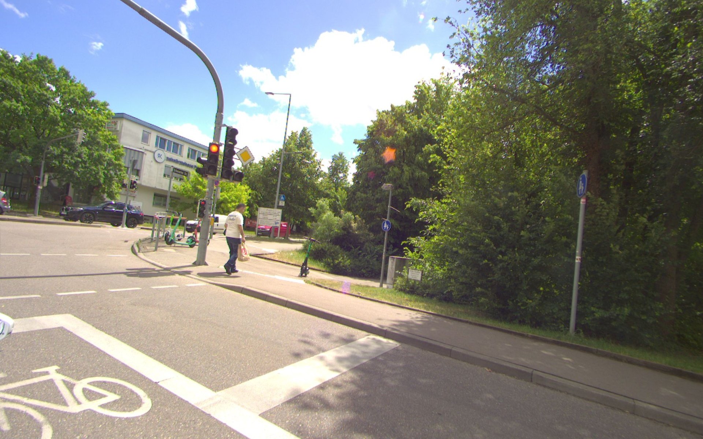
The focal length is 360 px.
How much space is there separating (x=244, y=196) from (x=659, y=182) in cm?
4323

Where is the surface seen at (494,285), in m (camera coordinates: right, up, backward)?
(3.14, -1.21, -8.01)

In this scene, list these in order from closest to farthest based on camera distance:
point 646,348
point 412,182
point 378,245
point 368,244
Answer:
point 646,348 < point 368,244 < point 412,182 < point 378,245

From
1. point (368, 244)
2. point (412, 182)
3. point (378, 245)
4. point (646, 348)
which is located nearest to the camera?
point (646, 348)

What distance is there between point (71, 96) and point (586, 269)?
1513 inches

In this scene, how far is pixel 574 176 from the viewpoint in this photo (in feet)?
25.0

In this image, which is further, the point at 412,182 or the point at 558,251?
the point at 412,182

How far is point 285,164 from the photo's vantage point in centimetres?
2647

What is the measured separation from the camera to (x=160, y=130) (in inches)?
1632

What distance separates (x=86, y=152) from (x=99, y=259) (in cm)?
2621

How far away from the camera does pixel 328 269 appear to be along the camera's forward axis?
732 inches

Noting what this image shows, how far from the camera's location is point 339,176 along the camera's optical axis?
35.4 meters

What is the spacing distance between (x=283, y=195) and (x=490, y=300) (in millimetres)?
19365

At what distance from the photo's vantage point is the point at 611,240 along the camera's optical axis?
718cm

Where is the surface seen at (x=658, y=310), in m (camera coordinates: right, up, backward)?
(5.65, -1.44, -6.68)

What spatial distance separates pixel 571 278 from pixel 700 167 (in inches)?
112

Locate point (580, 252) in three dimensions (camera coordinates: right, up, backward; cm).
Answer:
(401, -39, -637)

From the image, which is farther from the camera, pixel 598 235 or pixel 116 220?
pixel 116 220

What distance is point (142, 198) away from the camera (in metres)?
41.7

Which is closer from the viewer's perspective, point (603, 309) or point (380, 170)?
point (603, 309)

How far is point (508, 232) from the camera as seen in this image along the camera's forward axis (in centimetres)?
755

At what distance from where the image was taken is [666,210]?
7.94 meters

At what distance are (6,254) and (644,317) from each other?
42.8ft
